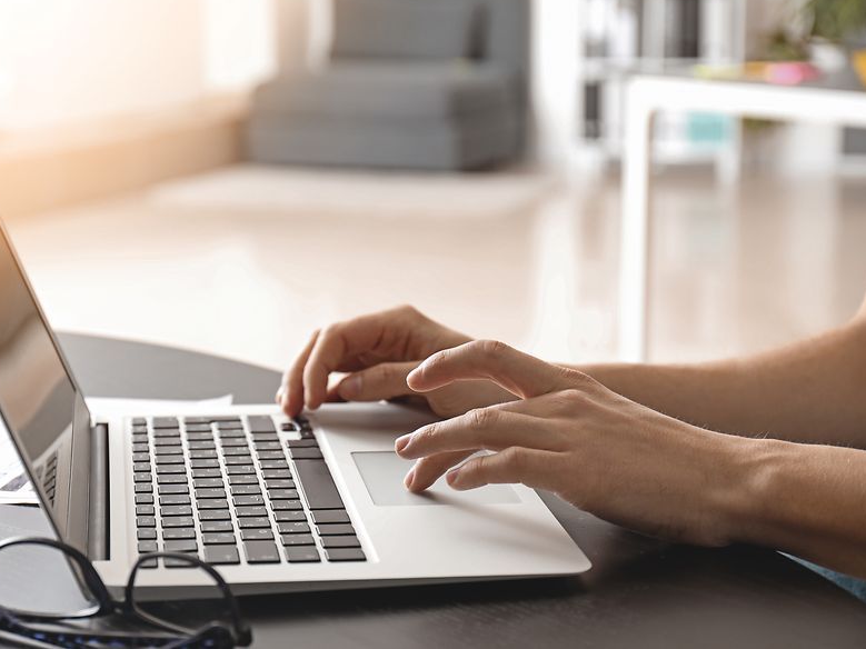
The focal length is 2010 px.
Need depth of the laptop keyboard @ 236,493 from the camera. Somewhere near 0.938 m.
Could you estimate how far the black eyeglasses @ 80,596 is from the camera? Somewhere near 0.855 m.
